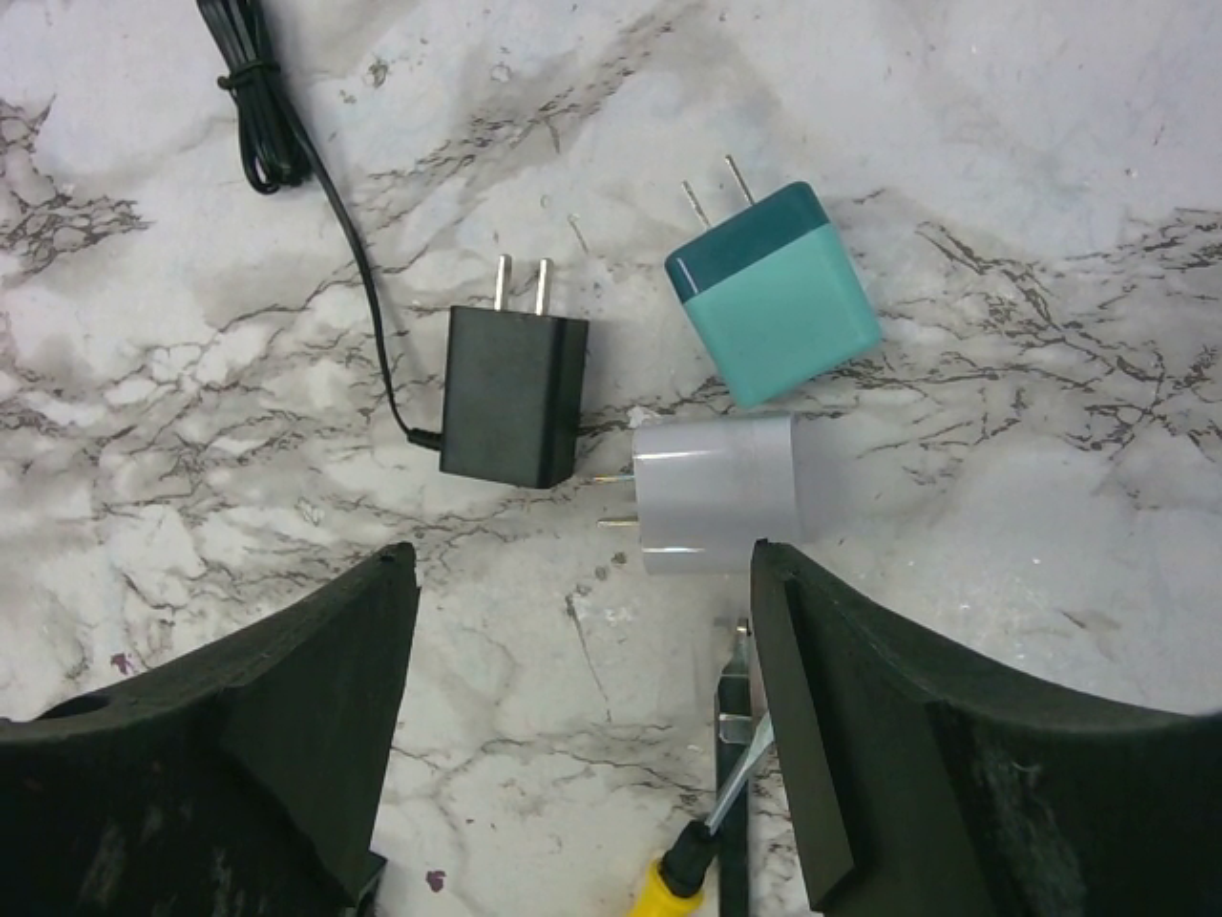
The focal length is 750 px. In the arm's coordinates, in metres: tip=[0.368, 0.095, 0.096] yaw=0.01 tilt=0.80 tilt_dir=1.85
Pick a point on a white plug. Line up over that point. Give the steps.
White plug: at (715, 478)
Where the gripper would land: (649, 515)
Gap right in the picture ~ 0.018 m
Gap up in the picture ~ 0.010 m
Picture right, in the arm's axes = (cos(yaw), sin(yaw)) = (cos(0.01), sin(0.01)) = (1.000, 0.010)
Picture up, in the arm's axes = (-sin(yaw), cos(yaw)) = (-0.010, 1.000)
Move = gap right * picture right + gap up * picture up = 0.018 * (1.000, 0.010) + 0.010 * (-0.010, 1.000) = (0.018, 0.010) m
New position = tip + move = (0.368, 0.095) + (0.018, 0.010) = (0.386, 0.105) m
Distance to move = sqrt(0.018**2 + 0.010**2) = 0.021 m
Lined up to begin with (within 0.02 m)? 0.021 >= 0.02, so no
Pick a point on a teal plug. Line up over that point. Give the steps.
Teal plug: at (770, 291)
Where the gripper would land: (649, 515)
Gap right in the picture ~ 0.032 m
Gap up in the picture ~ 0.057 m
Picture right, in the arm's axes = (cos(yaw), sin(yaw)) = (cos(0.01), sin(0.01)) = (1.000, 0.010)
Picture up, in the arm's axes = (-sin(yaw), cos(yaw)) = (-0.010, 1.000)
Move = gap right * picture right + gap up * picture up = 0.032 * (1.000, 0.010) + 0.057 * (-0.010, 1.000) = (0.031, 0.057) m
New position = tip + move = (0.368, 0.095) + (0.031, 0.057) = (0.399, 0.152) m
Distance to move = sqrt(0.031**2 + 0.057**2) = 0.065 m
Lined up to begin with (within 0.02 m)? 0.065 >= 0.02, so no
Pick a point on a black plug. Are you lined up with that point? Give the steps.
Black plug: at (516, 363)
Where the gripper would land: (649, 515)
Gap right in the picture ~ -0.037 m
Gap up in the picture ~ 0.041 m
Picture right, in the arm's axes = (cos(yaw), sin(yaw)) = (cos(0.01), sin(0.01)) = (1.000, 0.010)
Picture up, in the arm's axes = (-sin(yaw), cos(yaw)) = (-0.010, 1.000)
Move = gap right * picture right + gap up * picture up = -0.037 * (1.000, 0.010) + 0.041 * (-0.010, 1.000) = (-0.037, 0.041) m
New position = tip + move = (0.368, 0.095) + (-0.037, 0.041) = (0.331, 0.136) m
Distance to move = sqrt((-0.037)**2 + 0.041**2) = 0.055 m
Lined up (within 0.02 m)? 0.055 >= 0.02, so no
